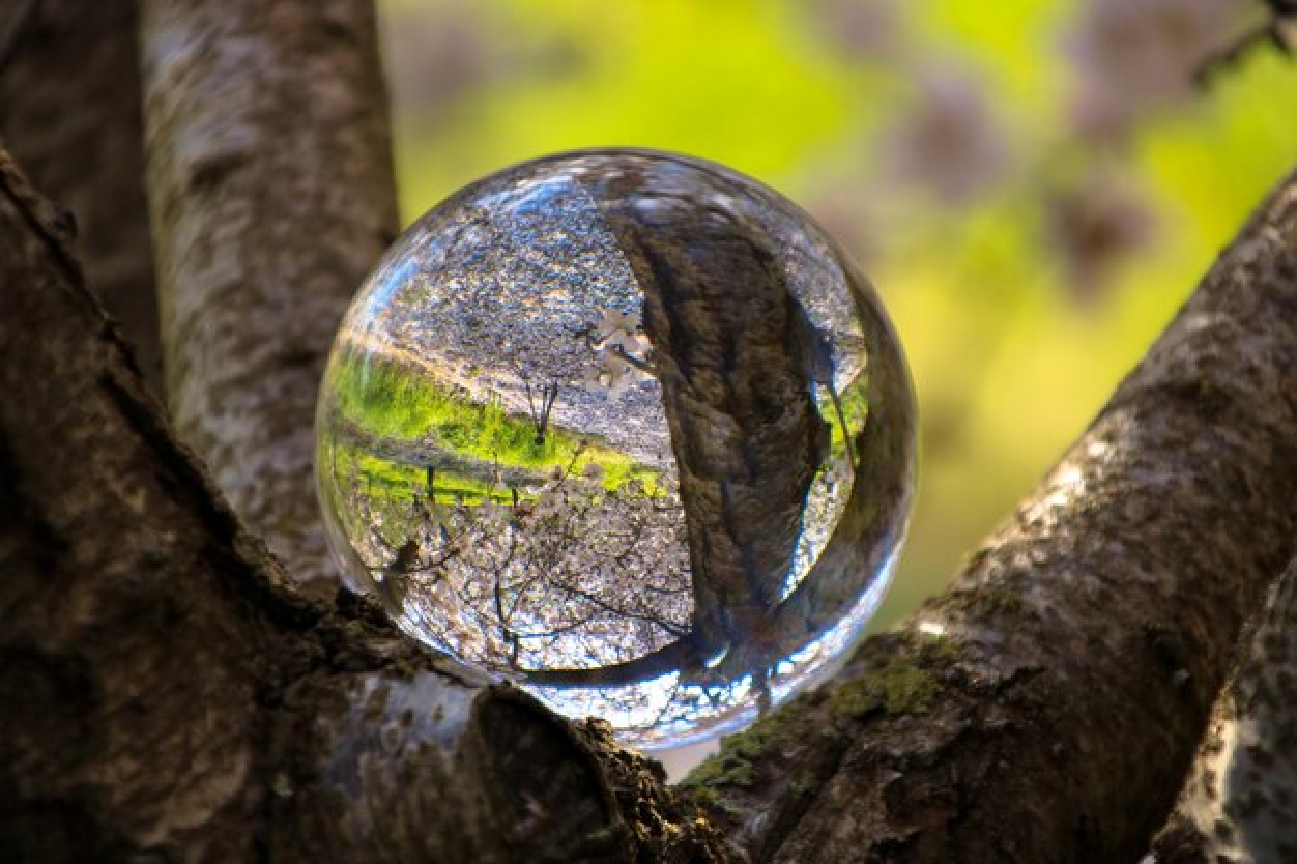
> Is the crystal ball small enough across to fit a 10 centimeters opening? Answer yes or no.
yes
